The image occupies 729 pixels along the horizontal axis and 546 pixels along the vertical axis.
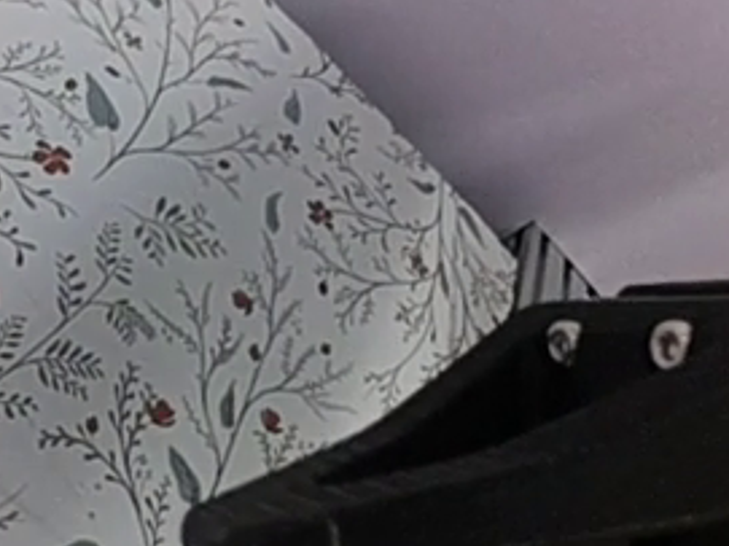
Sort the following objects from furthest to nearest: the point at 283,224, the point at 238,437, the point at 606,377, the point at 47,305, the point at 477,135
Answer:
the point at 477,135 → the point at 283,224 → the point at 238,437 → the point at 47,305 → the point at 606,377

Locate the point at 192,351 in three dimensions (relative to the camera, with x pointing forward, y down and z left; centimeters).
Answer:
(36.3, 3.1, 6.9)

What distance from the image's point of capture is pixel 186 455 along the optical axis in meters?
0.334

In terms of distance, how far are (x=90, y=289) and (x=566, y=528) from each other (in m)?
0.280

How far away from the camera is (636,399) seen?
0.314 feet

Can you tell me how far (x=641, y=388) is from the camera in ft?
0.320

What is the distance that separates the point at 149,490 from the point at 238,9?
32.8 centimetres

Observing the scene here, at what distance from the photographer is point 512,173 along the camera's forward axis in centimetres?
66.8

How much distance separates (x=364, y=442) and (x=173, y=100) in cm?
35.8

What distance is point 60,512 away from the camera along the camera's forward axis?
27.9 cm

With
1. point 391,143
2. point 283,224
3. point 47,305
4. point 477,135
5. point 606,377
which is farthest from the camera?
point 477,135

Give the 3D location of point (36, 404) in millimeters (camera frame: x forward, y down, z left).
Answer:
(295, 44, 111)

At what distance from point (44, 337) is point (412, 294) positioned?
243 millimetres

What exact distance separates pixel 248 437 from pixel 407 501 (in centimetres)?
28.3

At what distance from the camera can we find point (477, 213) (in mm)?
627

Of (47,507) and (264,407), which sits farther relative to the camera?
(264,407)

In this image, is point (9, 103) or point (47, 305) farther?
point (9, 103)

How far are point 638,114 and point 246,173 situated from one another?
1.011ft

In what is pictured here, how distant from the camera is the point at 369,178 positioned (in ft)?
1.786

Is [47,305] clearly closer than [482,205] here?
Yes

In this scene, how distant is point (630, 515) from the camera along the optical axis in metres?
0.091

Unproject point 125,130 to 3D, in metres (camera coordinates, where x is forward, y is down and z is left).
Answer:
(0.403, -0.065, 0.108)

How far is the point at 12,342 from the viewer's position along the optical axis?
300 millimetres
